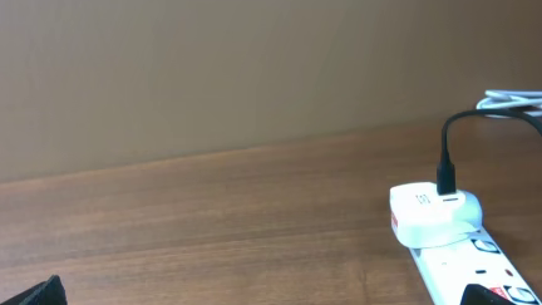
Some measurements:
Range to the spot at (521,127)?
55.5 cm
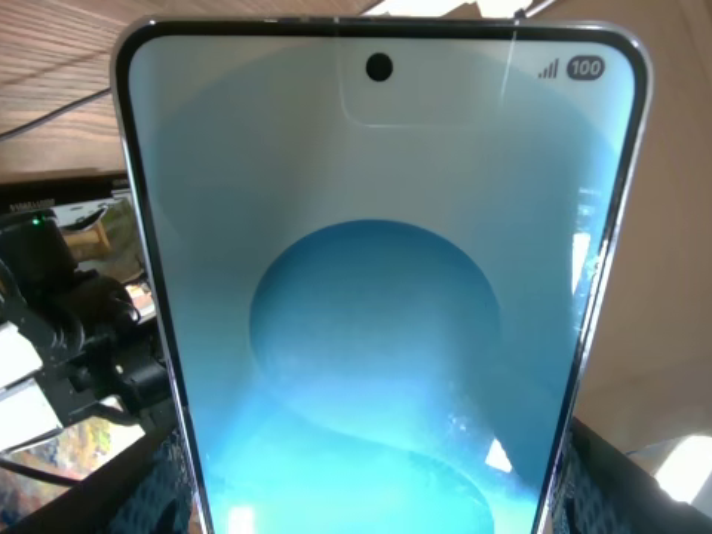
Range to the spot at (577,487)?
7.3 cm
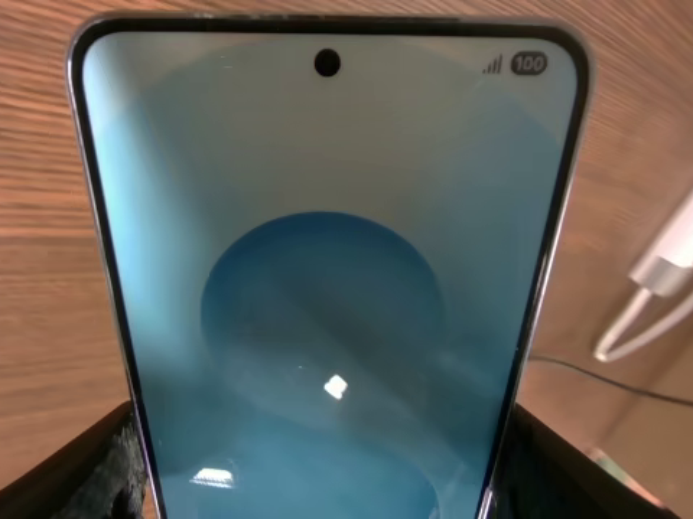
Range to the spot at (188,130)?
6.4 cm
